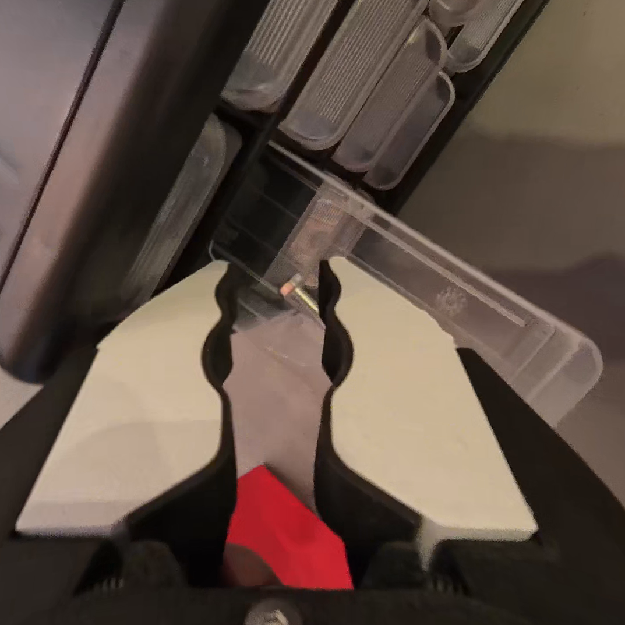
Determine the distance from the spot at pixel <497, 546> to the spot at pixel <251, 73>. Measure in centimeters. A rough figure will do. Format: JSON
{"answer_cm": 9}
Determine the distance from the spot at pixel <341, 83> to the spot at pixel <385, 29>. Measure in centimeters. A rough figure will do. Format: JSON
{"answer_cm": 2}
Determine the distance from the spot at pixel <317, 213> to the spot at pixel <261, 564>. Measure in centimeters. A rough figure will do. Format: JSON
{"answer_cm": 17}
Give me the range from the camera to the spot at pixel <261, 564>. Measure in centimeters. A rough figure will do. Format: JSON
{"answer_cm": 23}
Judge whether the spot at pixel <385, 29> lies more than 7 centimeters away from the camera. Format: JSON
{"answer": true}
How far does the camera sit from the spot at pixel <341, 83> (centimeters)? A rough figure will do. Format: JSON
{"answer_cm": 13}
